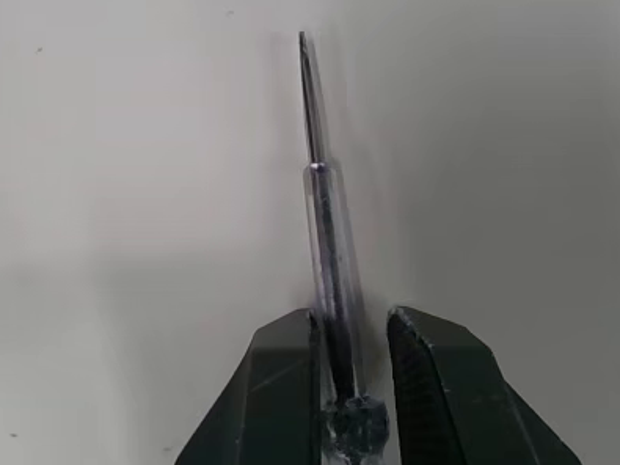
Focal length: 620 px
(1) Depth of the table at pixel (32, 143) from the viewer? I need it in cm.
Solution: It's about 10.1 centimetres away.
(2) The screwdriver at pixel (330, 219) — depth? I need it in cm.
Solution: It's roughly 10.2 centimetres from the lens.
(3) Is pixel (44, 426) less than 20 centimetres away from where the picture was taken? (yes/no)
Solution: yes
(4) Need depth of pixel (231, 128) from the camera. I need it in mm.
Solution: It's about 103 millimetres away.
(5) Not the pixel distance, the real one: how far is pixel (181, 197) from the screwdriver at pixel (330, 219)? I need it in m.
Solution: About 0.024 metres.
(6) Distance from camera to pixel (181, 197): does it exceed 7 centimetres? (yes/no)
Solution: yes
